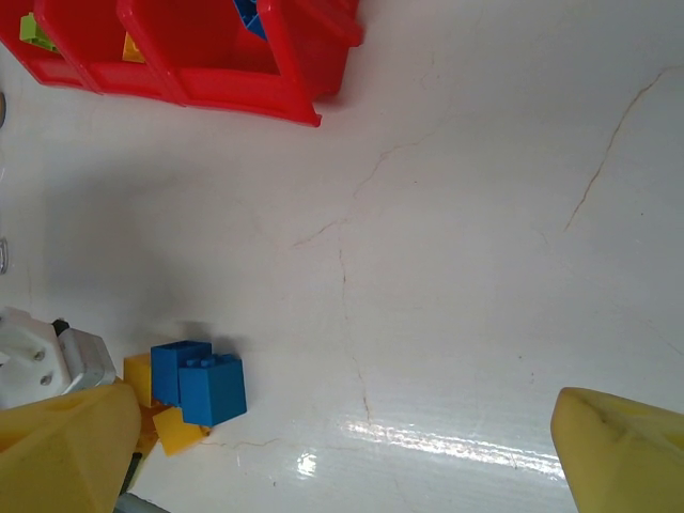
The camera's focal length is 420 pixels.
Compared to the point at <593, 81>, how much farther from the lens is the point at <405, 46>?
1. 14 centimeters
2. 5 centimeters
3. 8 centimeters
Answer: 2
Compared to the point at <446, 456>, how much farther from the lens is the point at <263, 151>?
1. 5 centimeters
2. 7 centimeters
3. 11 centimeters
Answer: 2
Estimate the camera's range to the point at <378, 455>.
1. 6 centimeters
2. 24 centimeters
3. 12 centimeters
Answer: 2
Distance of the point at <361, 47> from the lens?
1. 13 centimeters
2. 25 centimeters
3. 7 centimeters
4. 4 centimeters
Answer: 2
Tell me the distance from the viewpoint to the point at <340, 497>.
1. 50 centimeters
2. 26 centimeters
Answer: 2
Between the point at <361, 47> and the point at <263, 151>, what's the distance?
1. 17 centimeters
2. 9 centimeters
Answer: 2
